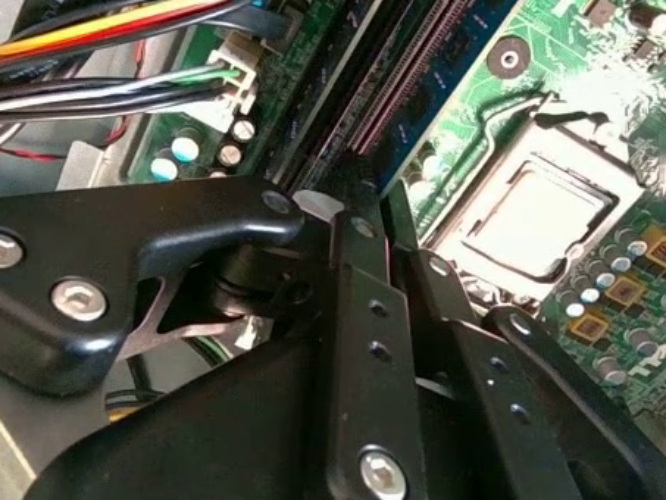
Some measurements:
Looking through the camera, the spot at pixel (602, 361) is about 0.224 m away.
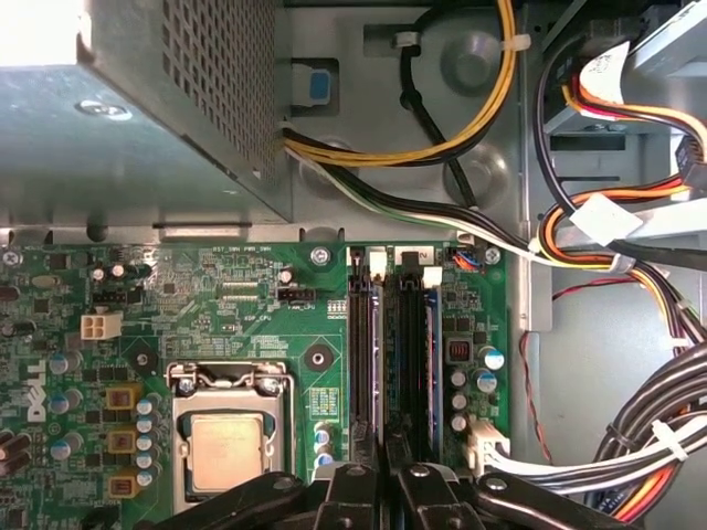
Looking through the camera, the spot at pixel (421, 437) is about 0.169 m away.
